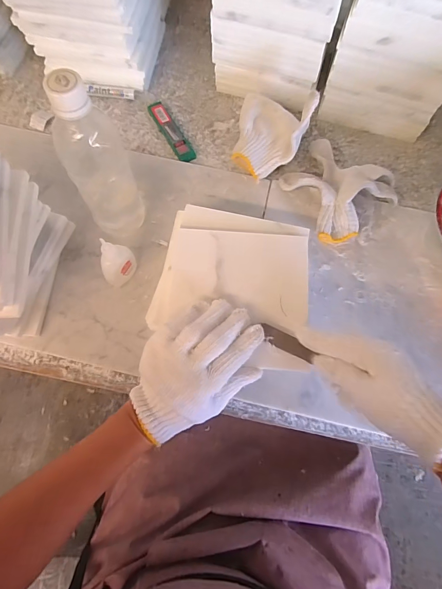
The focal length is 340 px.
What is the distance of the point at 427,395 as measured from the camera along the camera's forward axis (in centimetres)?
28.7

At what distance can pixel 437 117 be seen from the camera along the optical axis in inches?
21.43

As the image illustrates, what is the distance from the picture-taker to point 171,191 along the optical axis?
478mm

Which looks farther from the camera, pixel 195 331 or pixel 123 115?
pixel 123 115

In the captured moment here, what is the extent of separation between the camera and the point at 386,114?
19.36 inches

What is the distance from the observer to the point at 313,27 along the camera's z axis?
16.28 inches

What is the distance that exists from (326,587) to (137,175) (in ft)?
1.822

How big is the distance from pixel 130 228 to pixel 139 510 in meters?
0.359

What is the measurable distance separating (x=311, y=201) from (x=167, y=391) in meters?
0.322

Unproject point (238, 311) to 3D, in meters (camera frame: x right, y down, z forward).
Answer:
(0.018, 0.018, 0.356)

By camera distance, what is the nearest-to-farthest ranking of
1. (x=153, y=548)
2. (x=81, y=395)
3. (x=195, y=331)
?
(x=195, y=331) < (x=153, y=548) < (x=81, y=395)

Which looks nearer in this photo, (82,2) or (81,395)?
(82,2)

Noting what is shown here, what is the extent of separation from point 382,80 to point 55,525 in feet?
1.990

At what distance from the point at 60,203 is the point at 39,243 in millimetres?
97

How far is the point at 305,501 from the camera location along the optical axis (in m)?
0.427

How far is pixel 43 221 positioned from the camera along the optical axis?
15.31 inches

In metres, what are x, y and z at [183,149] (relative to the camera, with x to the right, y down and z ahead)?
(-0.055, -0.211, 0.497)

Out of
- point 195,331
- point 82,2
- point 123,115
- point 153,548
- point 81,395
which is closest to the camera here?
point 195,331

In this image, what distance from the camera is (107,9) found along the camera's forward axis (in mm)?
422

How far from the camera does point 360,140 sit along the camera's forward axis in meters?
0.526

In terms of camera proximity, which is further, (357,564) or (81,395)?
(81,395)

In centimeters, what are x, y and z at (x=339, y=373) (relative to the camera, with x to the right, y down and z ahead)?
(11.4, 7.6, 32.8)

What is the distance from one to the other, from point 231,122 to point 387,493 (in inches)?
46.39
